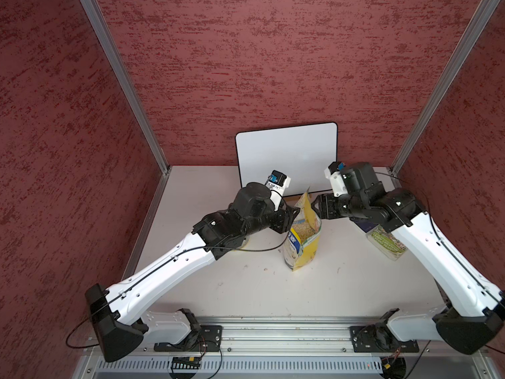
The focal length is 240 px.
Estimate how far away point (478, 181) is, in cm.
77.6
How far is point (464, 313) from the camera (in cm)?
41.2
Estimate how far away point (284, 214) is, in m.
0.581
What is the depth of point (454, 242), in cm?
86.9
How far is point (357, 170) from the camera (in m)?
0.505
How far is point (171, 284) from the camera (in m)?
0.439
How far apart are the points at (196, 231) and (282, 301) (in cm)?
50.2
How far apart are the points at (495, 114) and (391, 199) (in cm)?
56.5
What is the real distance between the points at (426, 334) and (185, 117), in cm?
108.7
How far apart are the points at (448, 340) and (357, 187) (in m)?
0.331
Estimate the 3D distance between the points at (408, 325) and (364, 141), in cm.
81.0
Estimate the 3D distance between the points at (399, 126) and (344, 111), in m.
0.284
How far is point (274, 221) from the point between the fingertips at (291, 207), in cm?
10.7
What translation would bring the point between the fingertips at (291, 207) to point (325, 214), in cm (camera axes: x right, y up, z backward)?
8.1, -1.2, 7.4
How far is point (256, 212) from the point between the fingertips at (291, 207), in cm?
20.3
